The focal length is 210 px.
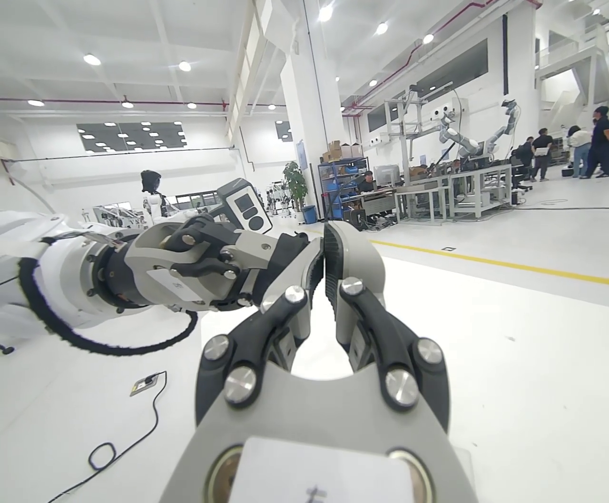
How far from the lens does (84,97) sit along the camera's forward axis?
520.9cm

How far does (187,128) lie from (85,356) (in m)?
6.865

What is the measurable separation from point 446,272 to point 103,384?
83.51 inches

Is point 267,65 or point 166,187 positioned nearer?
point 267,65

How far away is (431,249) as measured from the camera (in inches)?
100.78

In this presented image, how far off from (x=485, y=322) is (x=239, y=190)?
0.438m

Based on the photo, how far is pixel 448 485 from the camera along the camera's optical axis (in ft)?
0.137

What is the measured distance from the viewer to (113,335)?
1.949m

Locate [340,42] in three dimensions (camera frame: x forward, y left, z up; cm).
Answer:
(491.6, -41.0, 447.3)

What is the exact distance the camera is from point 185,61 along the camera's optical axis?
496.4 cm

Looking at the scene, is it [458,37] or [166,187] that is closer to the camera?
[458,37]

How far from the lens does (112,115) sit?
18.956 feet

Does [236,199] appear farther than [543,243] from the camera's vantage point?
No

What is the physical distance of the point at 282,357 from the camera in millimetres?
78

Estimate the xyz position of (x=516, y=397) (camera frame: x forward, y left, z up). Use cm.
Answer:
(24.1, -22.2, -18.5)

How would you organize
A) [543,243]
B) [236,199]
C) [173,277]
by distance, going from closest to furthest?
[173,277], [236,199], [543,243]

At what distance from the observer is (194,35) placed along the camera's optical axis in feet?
14.490

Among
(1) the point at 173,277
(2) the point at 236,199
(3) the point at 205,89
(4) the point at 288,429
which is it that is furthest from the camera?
(3) the point at 205,89

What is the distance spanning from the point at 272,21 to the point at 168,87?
3.975 meters

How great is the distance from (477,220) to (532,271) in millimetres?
1789

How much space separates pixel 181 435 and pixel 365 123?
736.2 cm

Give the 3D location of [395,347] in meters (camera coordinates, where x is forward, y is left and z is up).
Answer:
(0.065, -0.022, -0.034)

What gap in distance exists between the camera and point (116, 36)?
396.3cm
